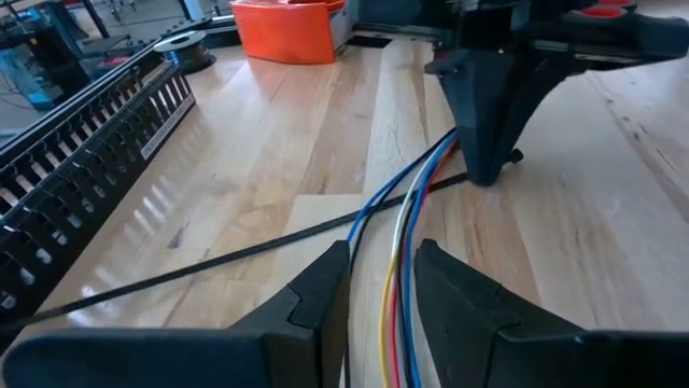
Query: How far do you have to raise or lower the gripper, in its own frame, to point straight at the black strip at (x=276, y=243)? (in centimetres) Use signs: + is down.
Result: 4.0
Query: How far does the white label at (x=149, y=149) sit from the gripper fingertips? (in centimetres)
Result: 26.6
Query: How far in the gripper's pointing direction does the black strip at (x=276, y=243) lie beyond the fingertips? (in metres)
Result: 0.087
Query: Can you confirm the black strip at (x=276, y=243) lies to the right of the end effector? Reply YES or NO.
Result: NO
